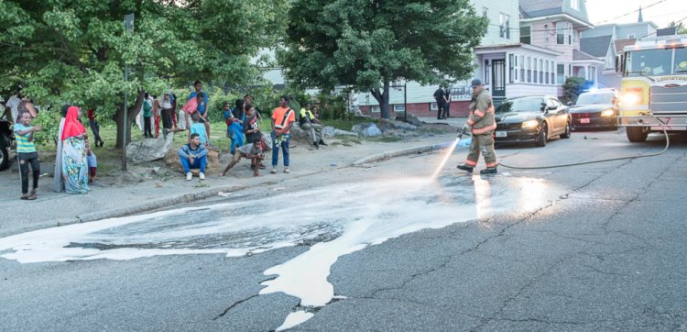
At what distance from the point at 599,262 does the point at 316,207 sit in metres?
4.15

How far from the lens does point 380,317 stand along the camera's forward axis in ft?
13.4

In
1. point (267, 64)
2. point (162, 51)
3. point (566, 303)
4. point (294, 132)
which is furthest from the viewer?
point (294, 132)

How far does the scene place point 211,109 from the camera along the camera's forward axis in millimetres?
28781

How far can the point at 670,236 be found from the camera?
6.02 metres

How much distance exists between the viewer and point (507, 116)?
16.7 meters

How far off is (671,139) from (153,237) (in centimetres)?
1499

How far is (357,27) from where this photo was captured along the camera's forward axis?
20359 millimetres

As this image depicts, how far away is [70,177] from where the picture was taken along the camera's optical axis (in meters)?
10.2

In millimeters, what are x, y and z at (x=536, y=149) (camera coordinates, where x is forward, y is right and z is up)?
(16078, 5328, 468)

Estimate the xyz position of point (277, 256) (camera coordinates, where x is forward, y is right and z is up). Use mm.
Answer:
(5809, -663, -901)

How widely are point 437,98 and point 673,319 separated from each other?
86.3 ft

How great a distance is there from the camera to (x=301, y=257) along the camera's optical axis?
18.8ft

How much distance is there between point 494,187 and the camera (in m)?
9.45

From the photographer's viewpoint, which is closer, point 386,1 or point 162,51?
point 162,51

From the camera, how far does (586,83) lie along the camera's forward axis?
43562 mm

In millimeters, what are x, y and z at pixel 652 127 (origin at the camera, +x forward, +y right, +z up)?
(14781, 7853, 966)

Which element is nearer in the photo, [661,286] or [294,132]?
[661,286]

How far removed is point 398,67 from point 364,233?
45.1ft

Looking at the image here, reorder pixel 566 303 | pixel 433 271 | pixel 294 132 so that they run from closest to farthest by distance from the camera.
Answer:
pixel 566 303
pixel 433 271
pixel 294 132

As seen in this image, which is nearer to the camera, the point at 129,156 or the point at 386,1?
the point at 129,156

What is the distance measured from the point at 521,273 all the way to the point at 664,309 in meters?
1.14

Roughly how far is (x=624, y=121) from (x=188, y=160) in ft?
36.0
